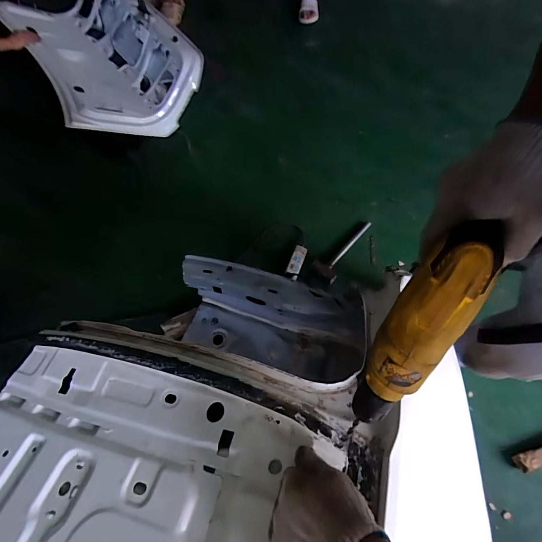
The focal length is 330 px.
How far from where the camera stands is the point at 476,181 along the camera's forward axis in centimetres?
25.4

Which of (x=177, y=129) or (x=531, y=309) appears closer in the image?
(x=531, y=309)

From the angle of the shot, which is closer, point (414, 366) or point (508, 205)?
point (508, 205)

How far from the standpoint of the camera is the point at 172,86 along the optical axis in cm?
180.5

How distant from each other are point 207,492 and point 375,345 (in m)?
0.267

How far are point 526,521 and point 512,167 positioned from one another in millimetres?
1234

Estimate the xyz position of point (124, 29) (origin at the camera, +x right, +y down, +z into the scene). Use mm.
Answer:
(-945, -1585, 2159)

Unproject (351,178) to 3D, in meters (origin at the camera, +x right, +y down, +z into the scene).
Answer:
(0.402, -0.454, 1.553)

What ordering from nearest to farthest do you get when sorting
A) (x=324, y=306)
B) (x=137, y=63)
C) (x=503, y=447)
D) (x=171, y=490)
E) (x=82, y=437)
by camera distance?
1. (x=171, y=490)
2. (x=82, y=437)
3. (x=324, y=306)
4. (x=503, y=447)
5. (x=137, y=63)

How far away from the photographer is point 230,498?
1.249 ft

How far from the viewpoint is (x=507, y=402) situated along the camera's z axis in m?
1.050

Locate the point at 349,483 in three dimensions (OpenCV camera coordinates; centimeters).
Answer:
(7.8, 20.5, 31.6)

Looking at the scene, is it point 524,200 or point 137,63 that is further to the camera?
point 137,63

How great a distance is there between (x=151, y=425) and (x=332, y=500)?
0.885ft

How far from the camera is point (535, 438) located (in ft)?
3.317

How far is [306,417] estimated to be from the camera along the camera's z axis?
41.5 cm

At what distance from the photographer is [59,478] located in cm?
44.5

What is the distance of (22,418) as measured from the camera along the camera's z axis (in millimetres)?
507

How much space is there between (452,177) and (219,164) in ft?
5.049

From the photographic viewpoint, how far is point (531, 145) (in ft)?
0.783

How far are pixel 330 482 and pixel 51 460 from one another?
38.0 centimetres

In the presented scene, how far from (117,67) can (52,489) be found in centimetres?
235.6

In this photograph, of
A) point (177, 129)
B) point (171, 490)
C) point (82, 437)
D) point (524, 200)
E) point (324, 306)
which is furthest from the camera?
point (177, 129)
